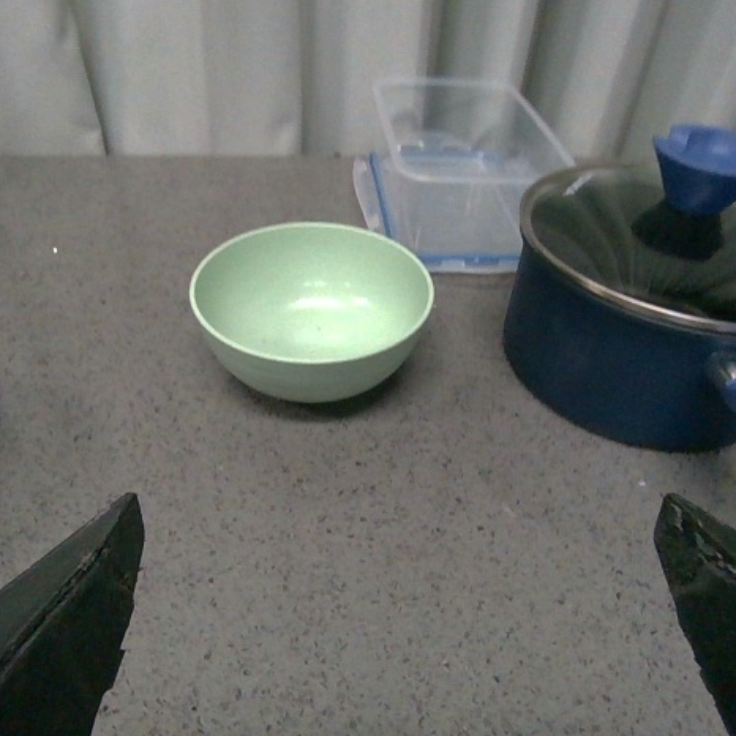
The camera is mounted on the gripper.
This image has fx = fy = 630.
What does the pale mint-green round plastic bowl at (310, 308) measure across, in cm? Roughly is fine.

13

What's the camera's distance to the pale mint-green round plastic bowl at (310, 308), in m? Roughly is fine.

0.41

